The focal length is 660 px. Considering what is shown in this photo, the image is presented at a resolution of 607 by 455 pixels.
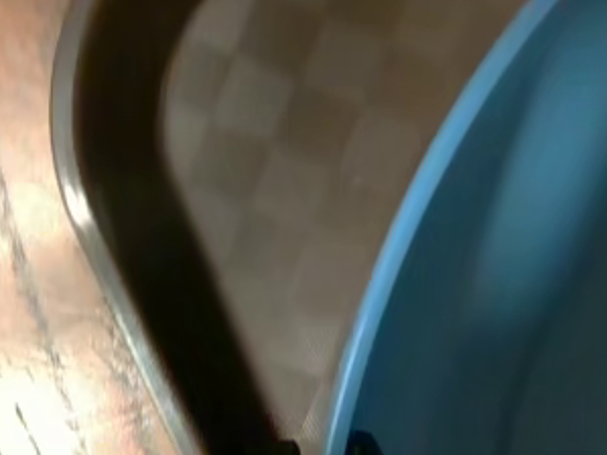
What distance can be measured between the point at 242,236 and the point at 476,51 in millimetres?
54

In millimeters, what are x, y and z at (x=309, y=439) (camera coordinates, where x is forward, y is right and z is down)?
(125, 1, 41)

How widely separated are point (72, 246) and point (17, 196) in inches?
0.56

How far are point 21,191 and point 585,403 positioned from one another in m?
0.114

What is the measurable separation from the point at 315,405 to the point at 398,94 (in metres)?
0.060

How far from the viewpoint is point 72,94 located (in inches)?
4.25

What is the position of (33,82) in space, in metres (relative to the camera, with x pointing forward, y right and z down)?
(0.124, -0.051, -0.027)

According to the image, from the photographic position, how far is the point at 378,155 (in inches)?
4.77

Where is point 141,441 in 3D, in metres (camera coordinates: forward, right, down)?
(0.129, -0.032, 0.043)

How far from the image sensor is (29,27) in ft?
0.405

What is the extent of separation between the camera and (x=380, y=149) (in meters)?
0.121

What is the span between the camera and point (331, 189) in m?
0.122

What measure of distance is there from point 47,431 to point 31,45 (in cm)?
7.5

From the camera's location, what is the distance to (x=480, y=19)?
119 millimetres

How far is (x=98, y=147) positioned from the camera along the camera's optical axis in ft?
0.374

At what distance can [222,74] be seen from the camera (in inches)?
4.74

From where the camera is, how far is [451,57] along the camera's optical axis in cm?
12.0
